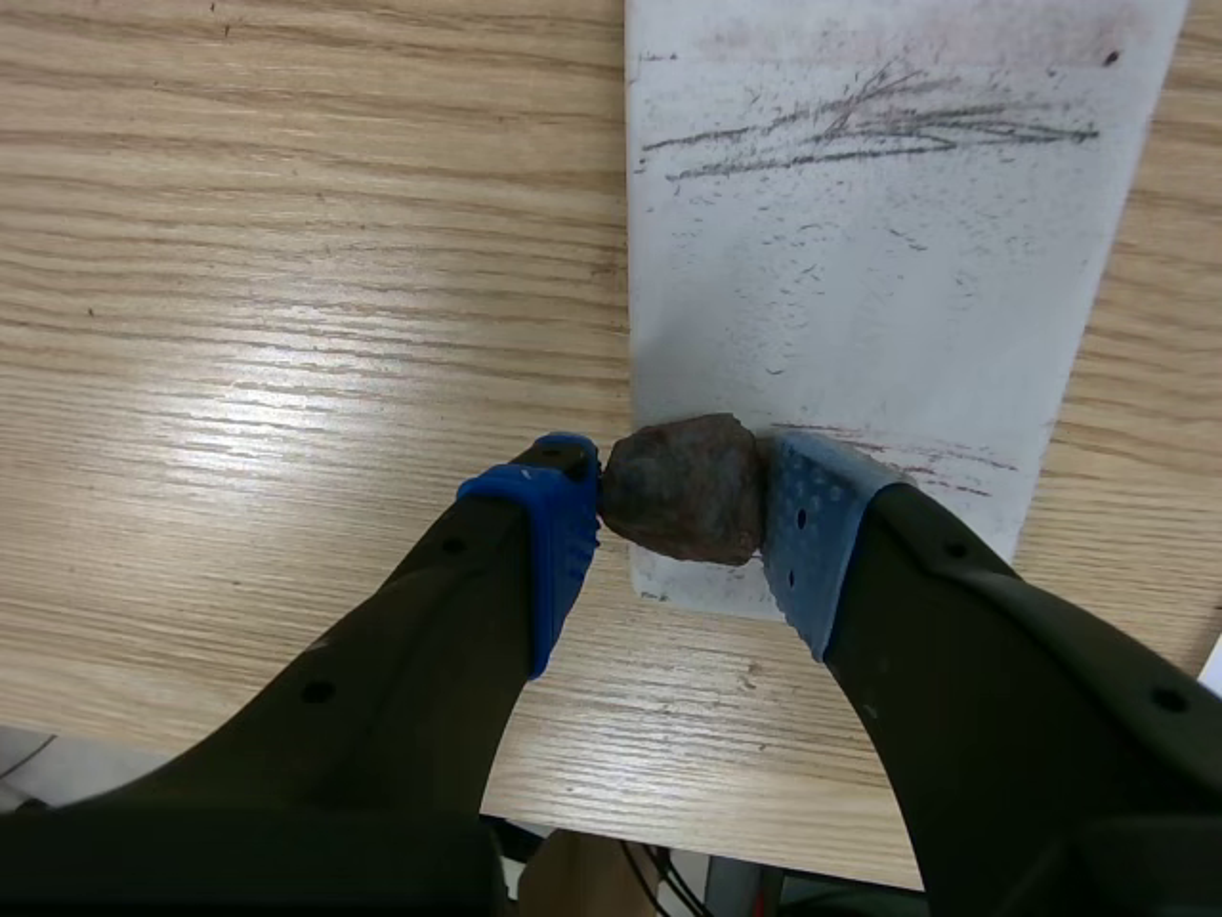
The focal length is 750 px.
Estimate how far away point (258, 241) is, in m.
0.128
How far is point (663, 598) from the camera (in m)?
0.134
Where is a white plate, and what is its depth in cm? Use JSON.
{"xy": [900, 268], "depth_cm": 9.7}
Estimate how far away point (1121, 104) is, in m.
0.084
